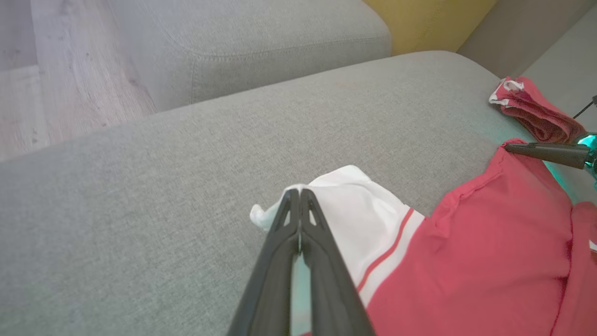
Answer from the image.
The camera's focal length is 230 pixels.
Please identify which of the surface at <442, 207> and the surface at <204, 322> is nearest the camera.
The surface at <204, 322>

distance from camera to the surface at <113, 170> (centimeters)?
17.4 cm

Which is the closer of the two, the surface at <482, 88> or the surface at <383, 234>?
The surface at <383, 234>

If you stretched a string from the surface at <383, 234> straight to the surface at <187, 321>, how long would it be (centimeters)?
14.6 cm

Tell me if the surface at <187, 321> is nearer to the camera than 7 cm. Answer yes or no.
No

The surface at <105, 101> — depth (centimeters)?
65.3 cm

Estimate the distance that separates the surface at <442, 207> and the surface at <482, 88>. I need it in centimeters.
34.4 cm

